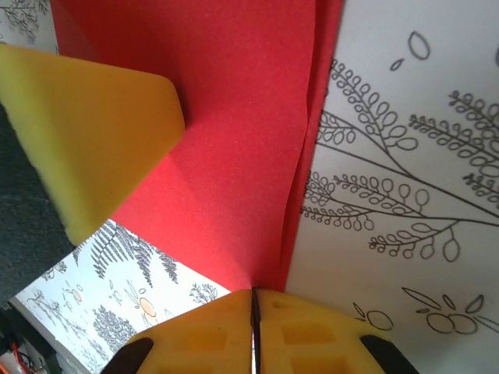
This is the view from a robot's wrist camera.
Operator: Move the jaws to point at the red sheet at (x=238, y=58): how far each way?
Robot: left by 0.4 centimetres and up by 6.9 centimetres
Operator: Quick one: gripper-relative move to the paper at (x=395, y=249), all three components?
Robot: right by 2.9 centimetres, up by 3.3 centimetres and back by 1.8 centimetres
